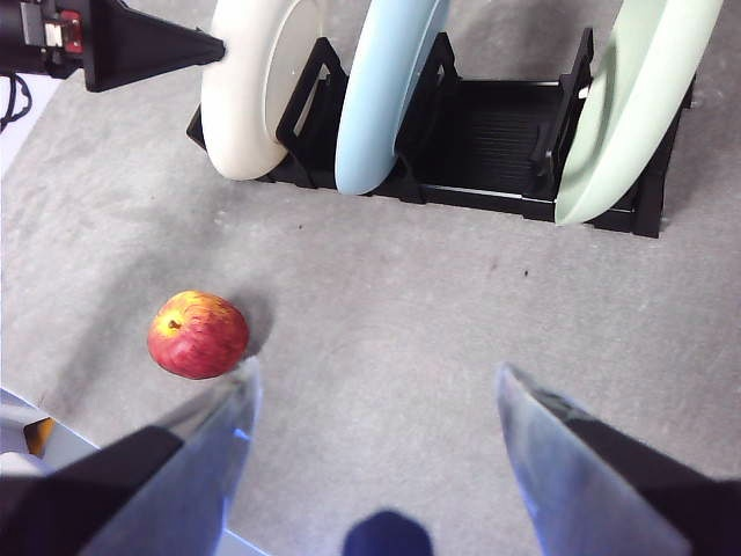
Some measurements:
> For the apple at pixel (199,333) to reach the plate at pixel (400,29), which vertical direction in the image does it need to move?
up
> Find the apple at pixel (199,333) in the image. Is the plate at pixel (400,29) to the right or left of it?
right
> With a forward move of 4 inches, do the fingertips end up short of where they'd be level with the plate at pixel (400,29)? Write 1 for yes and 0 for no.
1
